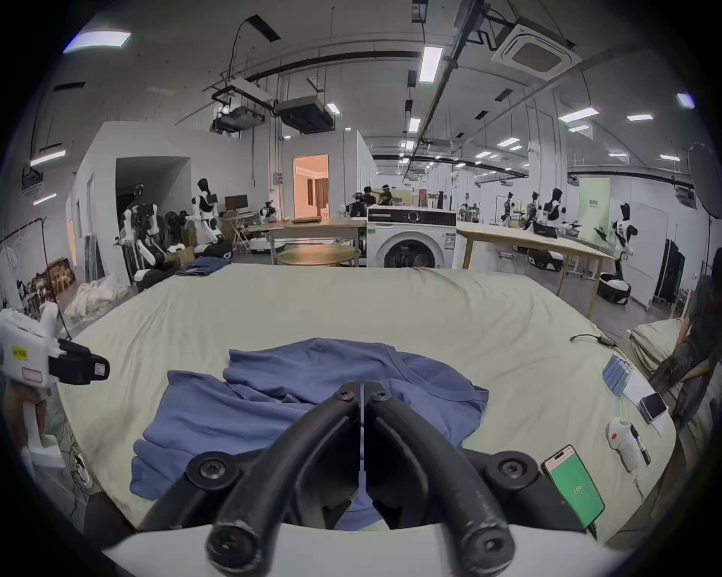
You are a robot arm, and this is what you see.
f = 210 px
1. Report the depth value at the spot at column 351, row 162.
215.0 inches
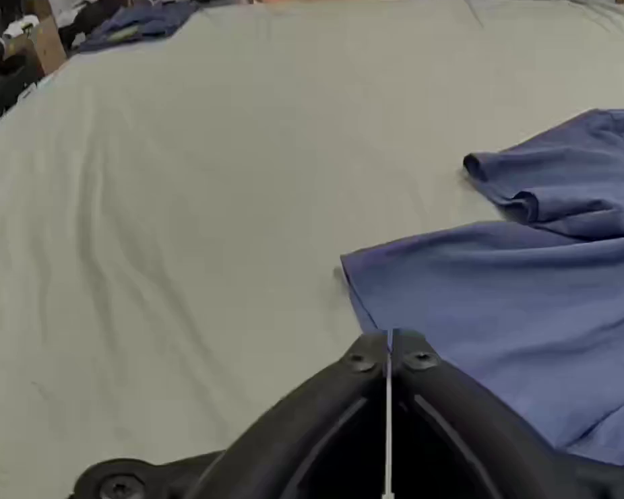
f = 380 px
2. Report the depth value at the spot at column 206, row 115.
18.7 inches
